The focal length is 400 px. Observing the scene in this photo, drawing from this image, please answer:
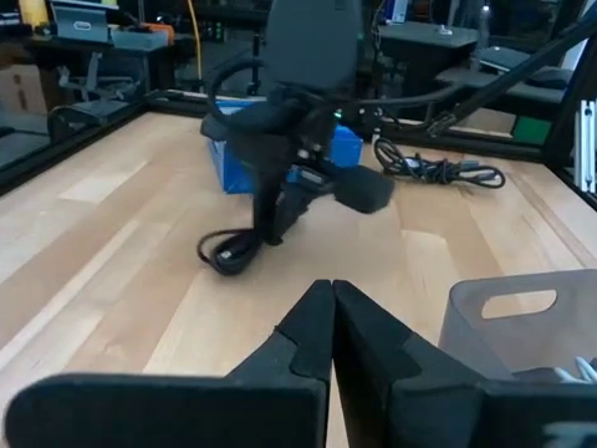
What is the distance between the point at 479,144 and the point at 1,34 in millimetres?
2129

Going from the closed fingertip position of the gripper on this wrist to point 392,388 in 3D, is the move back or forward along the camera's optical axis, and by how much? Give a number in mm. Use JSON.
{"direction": "back", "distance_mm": 53}

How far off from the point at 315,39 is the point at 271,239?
19.1 centimetres

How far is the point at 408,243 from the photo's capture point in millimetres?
433

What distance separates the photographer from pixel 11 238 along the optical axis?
0.36 metres

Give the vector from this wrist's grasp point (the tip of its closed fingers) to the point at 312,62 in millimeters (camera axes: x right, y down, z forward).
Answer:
(0, -126, 155)

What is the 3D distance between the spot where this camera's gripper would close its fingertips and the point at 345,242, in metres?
0.32

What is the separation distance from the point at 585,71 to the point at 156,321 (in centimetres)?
70.1

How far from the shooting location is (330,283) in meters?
0.10

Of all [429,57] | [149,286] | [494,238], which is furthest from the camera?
[429,57]

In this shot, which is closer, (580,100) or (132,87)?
(580,100)

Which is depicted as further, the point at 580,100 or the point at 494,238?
the point at 580,100

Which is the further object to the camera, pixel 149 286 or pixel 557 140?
pixel 557 140

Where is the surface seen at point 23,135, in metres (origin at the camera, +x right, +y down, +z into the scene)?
(-1.855, -0.599, 2.672)

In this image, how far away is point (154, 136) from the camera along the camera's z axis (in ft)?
2.08

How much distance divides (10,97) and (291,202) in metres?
3.50

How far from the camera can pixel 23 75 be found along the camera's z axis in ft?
9.39

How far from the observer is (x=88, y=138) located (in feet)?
1.89

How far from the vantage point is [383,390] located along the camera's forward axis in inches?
2.37

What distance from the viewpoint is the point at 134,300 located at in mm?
312

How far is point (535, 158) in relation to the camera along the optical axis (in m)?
0.70

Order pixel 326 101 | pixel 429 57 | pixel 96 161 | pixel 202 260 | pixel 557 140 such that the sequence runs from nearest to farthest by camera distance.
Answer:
pixel 326 101, pixel 202 260, pixel 96 161, pixel 557 140, pixel 429 57

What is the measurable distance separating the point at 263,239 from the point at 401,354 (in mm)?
325

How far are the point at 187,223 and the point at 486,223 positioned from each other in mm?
356

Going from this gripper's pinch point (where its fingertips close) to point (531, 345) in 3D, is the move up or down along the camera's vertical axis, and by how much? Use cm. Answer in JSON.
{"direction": "down", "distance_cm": 6.2}

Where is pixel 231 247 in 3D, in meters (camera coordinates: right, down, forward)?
(-0.059, 0.020, 0.356)

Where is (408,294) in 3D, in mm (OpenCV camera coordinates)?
(98, 62, 358)
